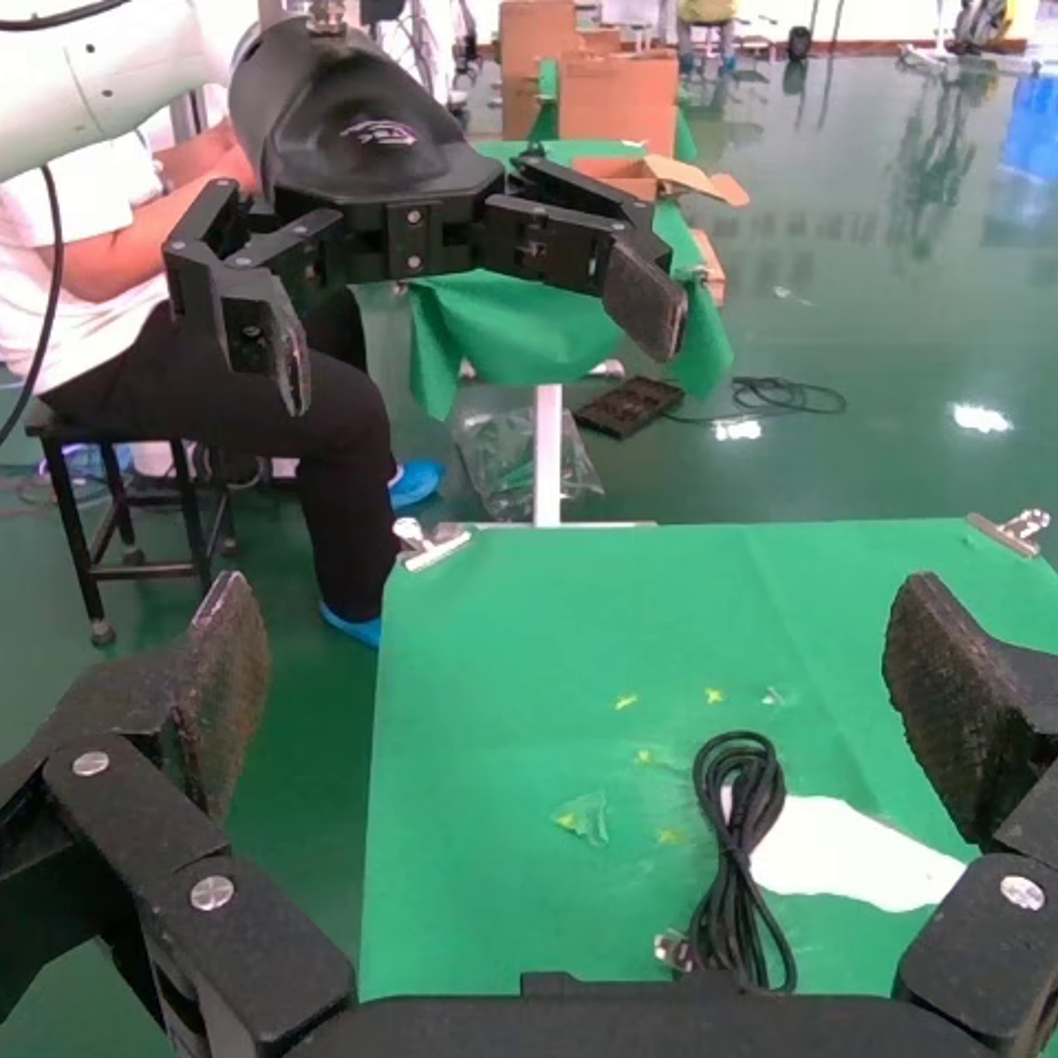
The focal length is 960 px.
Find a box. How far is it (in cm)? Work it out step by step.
Pixel: (616, 87)
Endpoints: (561, 98), (676, 102)
Size in the image = sqrt((676 - 561)^2 + (102 - 98)^2) = 115 px
Actual size: about 32.1 cm
Depth = focal length * actual size / size in the image = 960 * 32.1 / 115 = 268.0 cm
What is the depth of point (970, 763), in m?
0.118
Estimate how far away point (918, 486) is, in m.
2.372
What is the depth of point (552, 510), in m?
2.134
